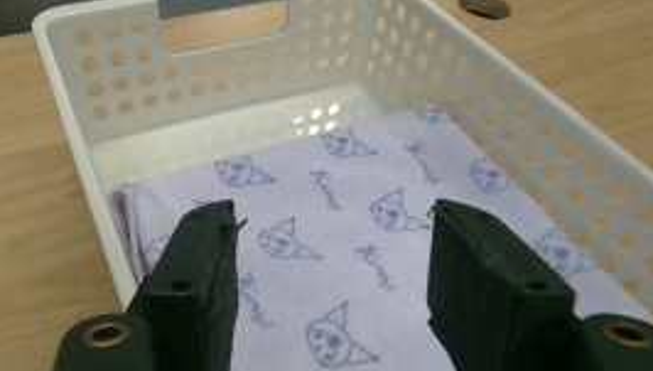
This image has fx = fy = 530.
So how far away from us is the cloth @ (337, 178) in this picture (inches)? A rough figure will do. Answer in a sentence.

Seen from the camera, the cloth @ (337, 178) lies at a depth of 11 inches.

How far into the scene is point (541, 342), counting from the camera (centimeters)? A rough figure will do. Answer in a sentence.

Point (541, 342) is at a depth of 7 centimeters.

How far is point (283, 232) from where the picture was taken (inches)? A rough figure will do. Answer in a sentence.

In this image, the depth of point (283, 232) is roughly 10 inches.

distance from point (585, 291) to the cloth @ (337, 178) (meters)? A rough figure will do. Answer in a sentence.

The Euclidean distance from point (585, 291) to the cloth @ (337, 178) measures 0.13 meters.

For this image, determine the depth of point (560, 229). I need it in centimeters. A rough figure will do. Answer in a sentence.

The camera is separated from point (560, 229) by 27 centimeters.

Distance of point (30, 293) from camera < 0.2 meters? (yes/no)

no

